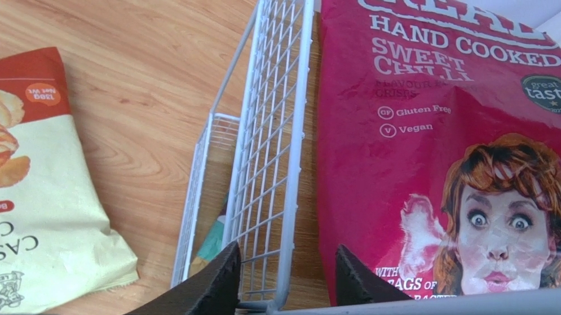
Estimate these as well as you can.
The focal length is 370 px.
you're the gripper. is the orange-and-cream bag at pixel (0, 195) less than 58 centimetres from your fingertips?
Yes.
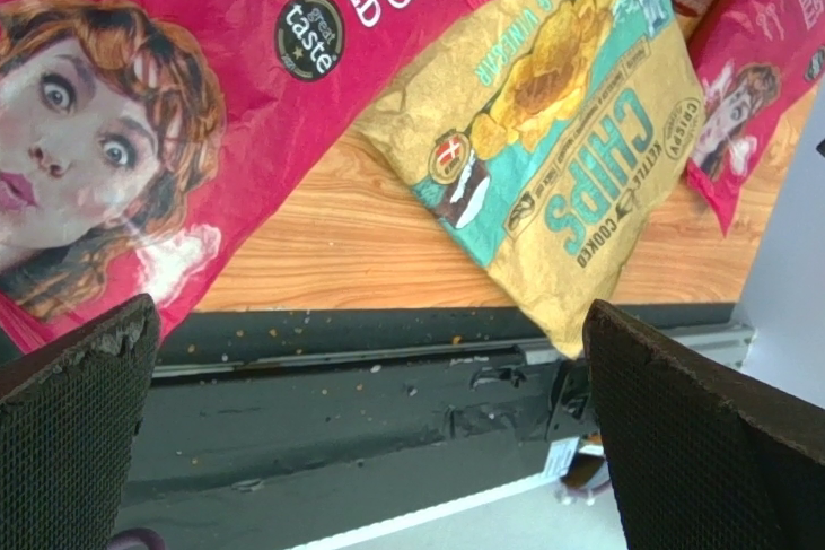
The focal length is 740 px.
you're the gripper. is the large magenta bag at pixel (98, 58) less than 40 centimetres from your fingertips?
Yes.
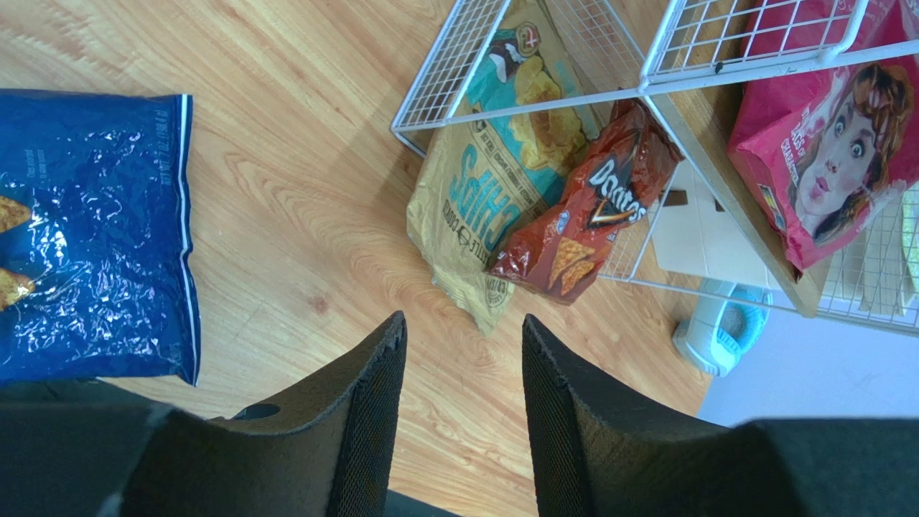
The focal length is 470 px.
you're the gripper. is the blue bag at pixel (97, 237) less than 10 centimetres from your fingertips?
No.
